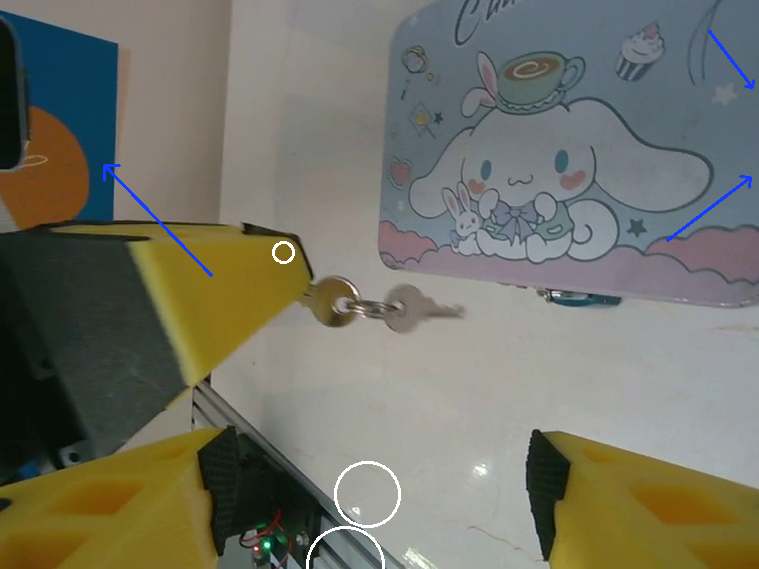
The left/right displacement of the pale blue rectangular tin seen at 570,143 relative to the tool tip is 7 cm to the right.
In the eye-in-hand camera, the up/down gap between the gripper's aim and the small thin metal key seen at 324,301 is 1 cm up.
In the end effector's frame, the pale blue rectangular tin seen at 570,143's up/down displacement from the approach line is 4 cm up.
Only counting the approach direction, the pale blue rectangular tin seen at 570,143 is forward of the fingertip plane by 10 cm.
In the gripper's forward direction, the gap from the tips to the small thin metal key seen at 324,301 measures 4 cm.
